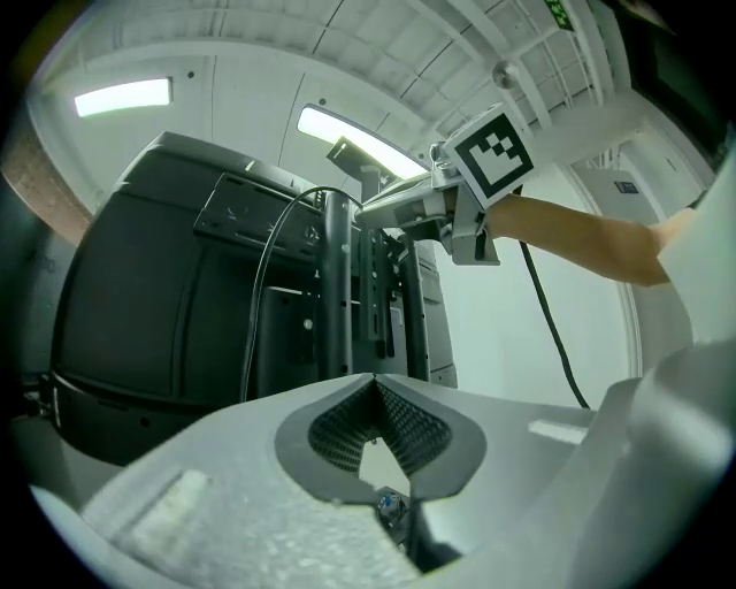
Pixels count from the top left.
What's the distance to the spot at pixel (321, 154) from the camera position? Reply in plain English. Looking through the camera, the spot at pixel (321, 154) is about 1349 mm away.
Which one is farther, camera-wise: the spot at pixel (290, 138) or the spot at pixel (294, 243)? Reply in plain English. Comparing the spot at pixel (294, 243) and the spot at pixel (290, 138), the more distant object is the spot at pixel (290, 138).
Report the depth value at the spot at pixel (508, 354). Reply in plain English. The estimated depth of the spot at pixel (508, 354) from the camera is 1031 mm.
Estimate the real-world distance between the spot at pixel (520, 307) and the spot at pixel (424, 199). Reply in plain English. The distance from the spot at pixel (520, 307) to the spot at pixel (424, 199) is 1365 mm.
